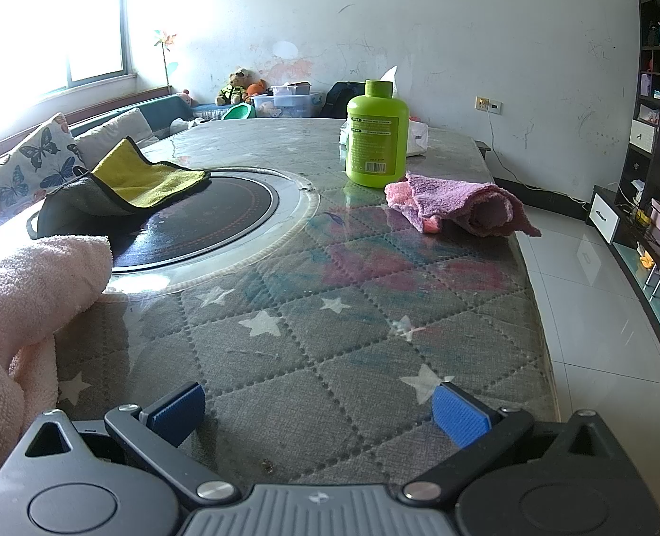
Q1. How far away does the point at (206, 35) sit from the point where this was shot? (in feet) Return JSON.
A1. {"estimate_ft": 7.5}

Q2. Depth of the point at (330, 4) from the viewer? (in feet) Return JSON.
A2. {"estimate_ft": 6.6}

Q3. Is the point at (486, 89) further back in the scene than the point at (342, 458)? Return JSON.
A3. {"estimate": true}

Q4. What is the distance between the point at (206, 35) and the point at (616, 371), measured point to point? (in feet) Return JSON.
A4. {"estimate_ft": 11.1}

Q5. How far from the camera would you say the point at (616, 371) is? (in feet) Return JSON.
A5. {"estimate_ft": 3.3}

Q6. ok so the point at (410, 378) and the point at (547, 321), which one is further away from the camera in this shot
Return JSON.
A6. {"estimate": "point at (547, 321)"}

